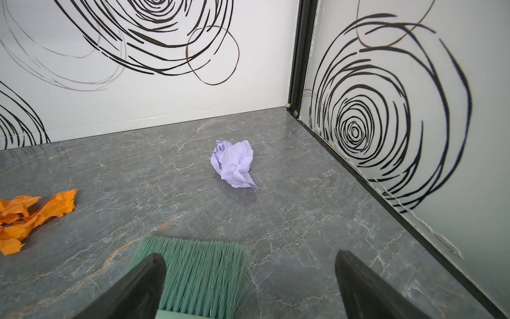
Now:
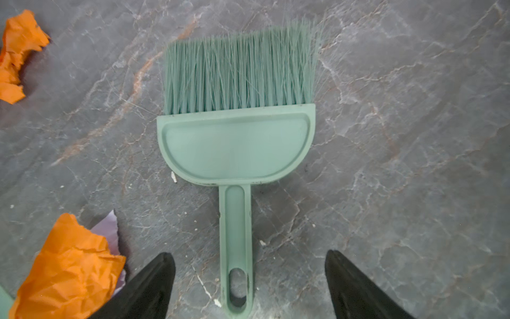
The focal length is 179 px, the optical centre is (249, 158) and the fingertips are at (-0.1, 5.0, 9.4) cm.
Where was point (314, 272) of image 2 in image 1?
out of view
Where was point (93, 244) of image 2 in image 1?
out of view
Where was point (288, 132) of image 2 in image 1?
out of view
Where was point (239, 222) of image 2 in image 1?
out of view
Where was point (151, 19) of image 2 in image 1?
[146, 211]
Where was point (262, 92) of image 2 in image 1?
[194, 299]
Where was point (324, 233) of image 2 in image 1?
out of view
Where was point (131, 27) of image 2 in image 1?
[131, 213]
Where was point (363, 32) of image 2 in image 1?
[285, 257]
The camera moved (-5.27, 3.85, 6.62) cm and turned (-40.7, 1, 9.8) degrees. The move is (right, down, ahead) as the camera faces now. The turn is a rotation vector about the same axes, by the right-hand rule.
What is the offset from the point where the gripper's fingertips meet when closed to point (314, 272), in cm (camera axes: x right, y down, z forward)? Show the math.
Same point in image 1: out of view, so can't triangulate
Estimated depth ≈ 11.9 cm
Right of the camera ≈ 4.4 cm
Down from the camera ≈ 7.1 cm
Offset = (right, down, depth) − fingertips = (4.4, 7.1, 11.9) − (-0.1, 5.0, 9.4) = (4.5, 2.1, 2.5) cm
Is that point where the fingertips would close? no
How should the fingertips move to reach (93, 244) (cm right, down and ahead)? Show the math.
Same point in image 1: out of view, so can't triangulate
Estimated depth ≈ 12.6 cm
Right of the camera ≈ -11.0 cm
Down from the camera ≈ 5.7 cm
Offset = (right, down, depth) − fingertips = (-11.0, 5.7, 12.6) − (-0.1, 5.0, 9.4) = (-10.9, 0.7, 3.2) cm
Is that point where the fingertips would close? no
